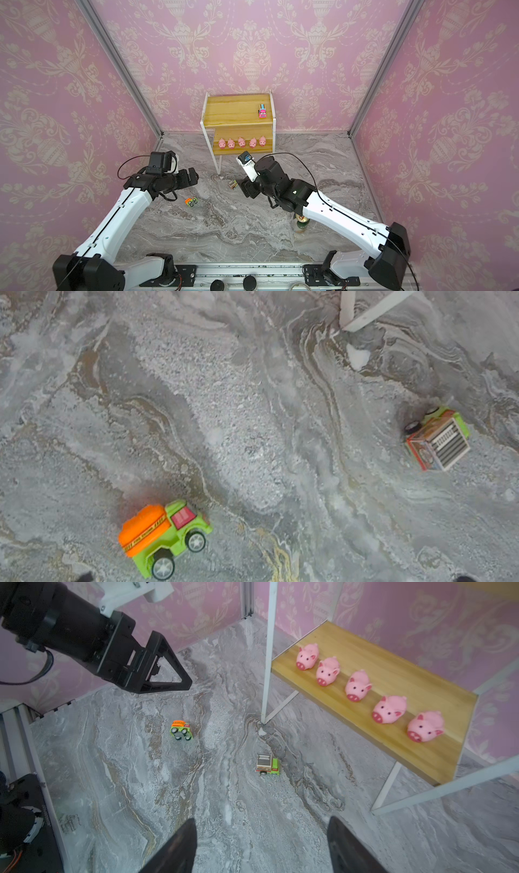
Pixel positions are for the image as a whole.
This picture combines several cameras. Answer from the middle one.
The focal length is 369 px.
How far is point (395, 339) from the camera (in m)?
0.30
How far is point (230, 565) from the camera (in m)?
0.25
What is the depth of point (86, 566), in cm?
22.9
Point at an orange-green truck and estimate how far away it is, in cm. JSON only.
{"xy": [163, 536], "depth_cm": 22.2}
